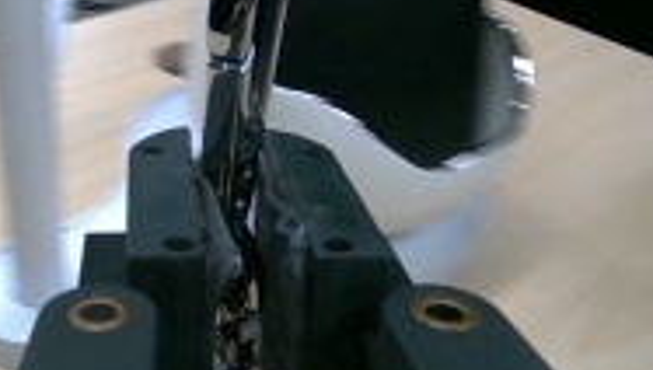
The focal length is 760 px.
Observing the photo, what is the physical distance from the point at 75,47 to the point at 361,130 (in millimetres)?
254

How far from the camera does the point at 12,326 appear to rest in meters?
0.250

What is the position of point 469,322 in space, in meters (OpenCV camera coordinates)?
(0.013, 0.013, 0.076)

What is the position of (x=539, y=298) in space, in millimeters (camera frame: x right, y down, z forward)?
(85, 46, 340)

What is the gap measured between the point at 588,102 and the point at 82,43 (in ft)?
1.012

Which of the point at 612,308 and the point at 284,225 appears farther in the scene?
the point at 612,308

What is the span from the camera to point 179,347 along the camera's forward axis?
8.0 centimetres

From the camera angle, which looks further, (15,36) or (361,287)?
(15,36)

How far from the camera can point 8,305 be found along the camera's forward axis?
256mm

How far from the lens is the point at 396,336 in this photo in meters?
0.072

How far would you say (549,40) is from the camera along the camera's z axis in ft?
1.841

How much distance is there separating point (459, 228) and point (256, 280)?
0.255 meters

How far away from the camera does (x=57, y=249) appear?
0.252 metres

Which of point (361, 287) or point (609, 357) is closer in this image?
point (361, 287)

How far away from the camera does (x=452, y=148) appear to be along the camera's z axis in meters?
0.318

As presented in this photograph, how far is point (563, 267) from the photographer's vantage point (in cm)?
35.9
